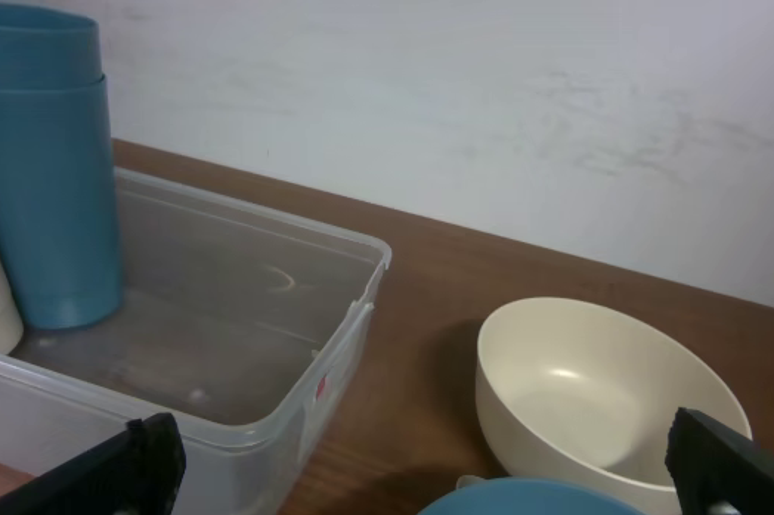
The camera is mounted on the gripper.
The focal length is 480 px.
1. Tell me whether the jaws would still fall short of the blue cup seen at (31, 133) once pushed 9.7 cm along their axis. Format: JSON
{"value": true}
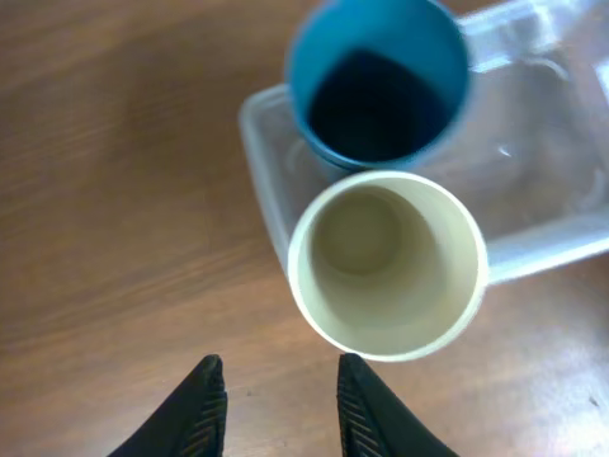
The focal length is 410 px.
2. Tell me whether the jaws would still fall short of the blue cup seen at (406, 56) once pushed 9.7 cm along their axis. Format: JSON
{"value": true}
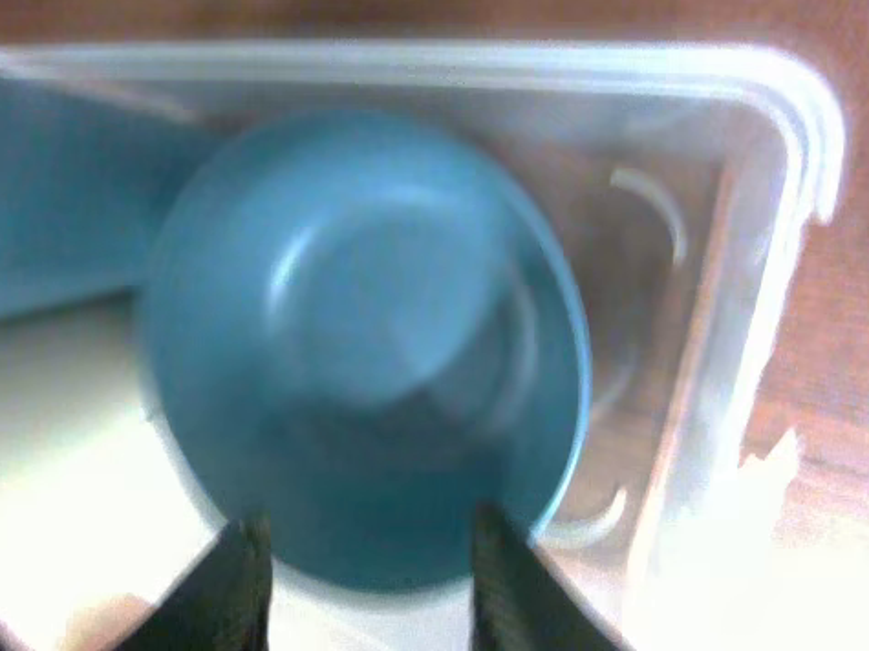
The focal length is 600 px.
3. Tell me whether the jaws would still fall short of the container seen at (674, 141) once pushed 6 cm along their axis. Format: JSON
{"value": true}
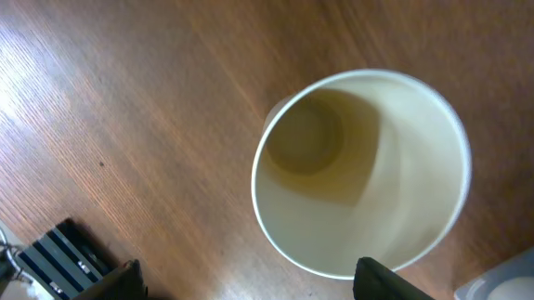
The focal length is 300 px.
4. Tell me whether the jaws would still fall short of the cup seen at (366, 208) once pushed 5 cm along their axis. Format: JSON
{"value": true}
